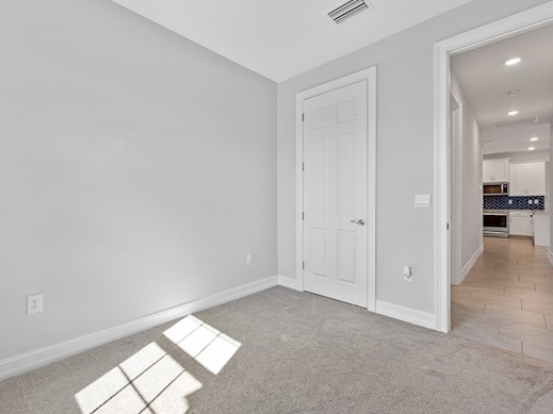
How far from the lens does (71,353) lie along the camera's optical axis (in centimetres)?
199

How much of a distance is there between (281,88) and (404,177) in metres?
2.01

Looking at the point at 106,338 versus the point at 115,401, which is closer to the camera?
the point at 115,401

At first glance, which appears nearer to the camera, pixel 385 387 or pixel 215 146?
pixel 385 387

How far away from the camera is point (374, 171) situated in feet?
9.37

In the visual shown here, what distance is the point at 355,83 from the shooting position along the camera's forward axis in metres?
2.99

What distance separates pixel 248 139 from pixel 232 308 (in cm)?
193

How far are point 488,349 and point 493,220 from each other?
8276 millimetres

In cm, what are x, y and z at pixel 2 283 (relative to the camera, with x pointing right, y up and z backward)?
(-176, -49, -170)

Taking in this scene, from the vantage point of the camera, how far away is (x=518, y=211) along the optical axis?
28.3 feet

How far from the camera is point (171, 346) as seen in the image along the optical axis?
2155 millimetres

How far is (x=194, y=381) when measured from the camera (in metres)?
1.75

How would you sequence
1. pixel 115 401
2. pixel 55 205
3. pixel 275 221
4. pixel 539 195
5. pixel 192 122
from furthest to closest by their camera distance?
1. pixel 539 195
2. pixel 275 221
3. pixel 192 122
4. pixel 55 205
5. pixel 115 401

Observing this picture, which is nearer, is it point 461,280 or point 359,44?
point 359,44

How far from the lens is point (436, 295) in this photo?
250 centimetres

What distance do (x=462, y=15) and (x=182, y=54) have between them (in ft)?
8.03

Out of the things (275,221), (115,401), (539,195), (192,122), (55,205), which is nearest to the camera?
(115,401)

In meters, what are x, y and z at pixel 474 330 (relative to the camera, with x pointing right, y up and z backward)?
(1.68, -1.05, -2.52)

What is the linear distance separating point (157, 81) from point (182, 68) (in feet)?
1.09

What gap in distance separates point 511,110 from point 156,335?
21.1 ft

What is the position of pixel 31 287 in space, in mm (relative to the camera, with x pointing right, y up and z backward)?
(-1662, -546, -1813)

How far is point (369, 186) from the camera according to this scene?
2.89m

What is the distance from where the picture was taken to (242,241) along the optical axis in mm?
3331
